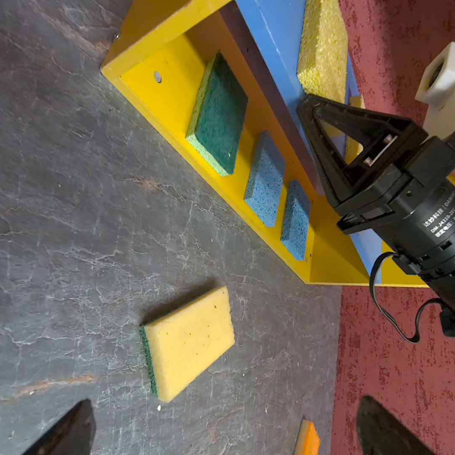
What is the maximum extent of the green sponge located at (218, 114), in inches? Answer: ~4.7 inches
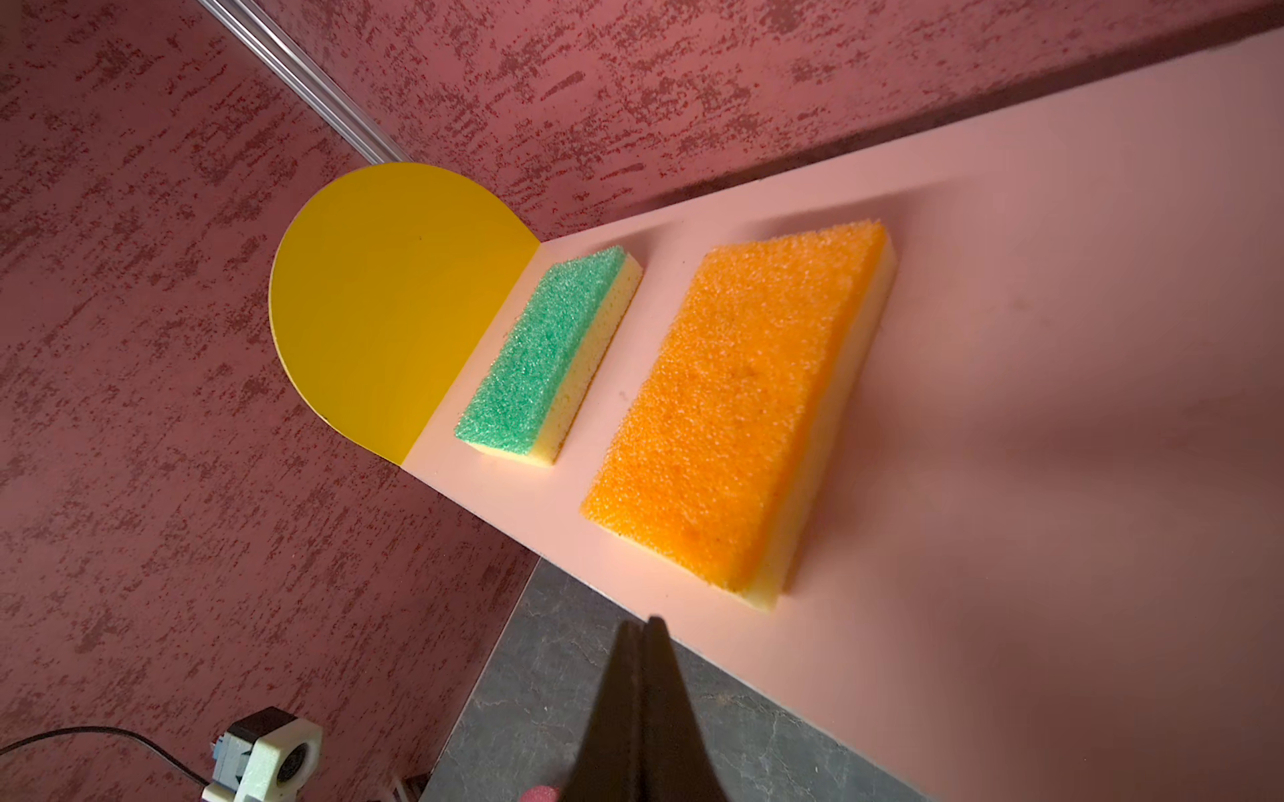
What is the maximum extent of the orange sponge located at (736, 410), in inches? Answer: ~4.6 inches
